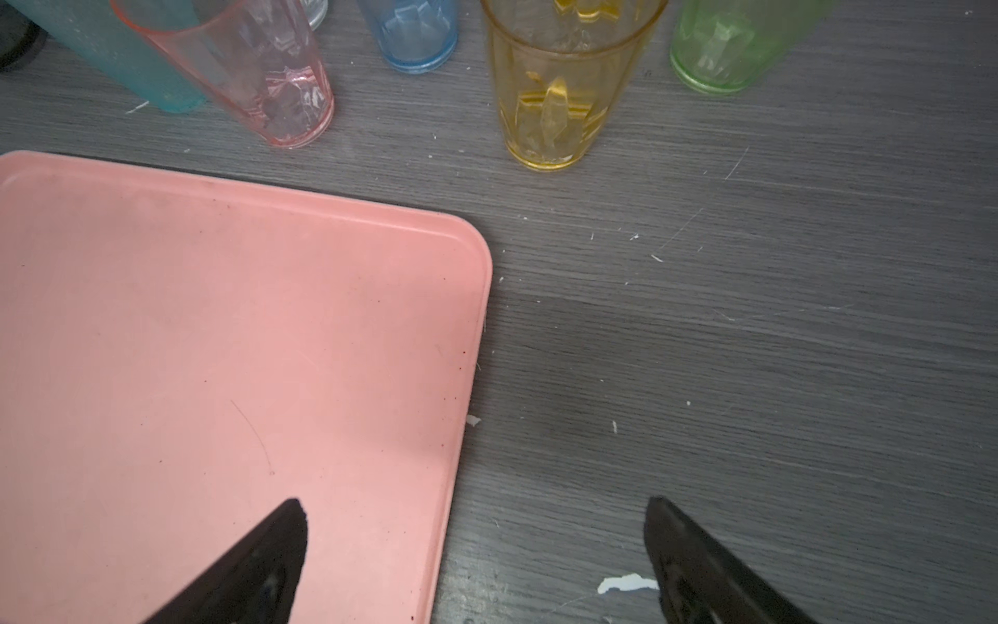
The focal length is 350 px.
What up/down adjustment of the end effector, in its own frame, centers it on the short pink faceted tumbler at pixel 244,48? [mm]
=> 122 millimetres up.
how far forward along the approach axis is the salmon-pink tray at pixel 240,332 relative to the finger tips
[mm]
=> 132 millimetres.
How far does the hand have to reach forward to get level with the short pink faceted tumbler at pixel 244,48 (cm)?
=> 16.2 centimetres.
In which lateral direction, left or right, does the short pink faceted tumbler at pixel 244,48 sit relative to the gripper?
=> Left.
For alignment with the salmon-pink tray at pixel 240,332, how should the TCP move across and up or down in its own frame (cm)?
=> 14.8 centimetres to the left / 2.1 centimetres down.
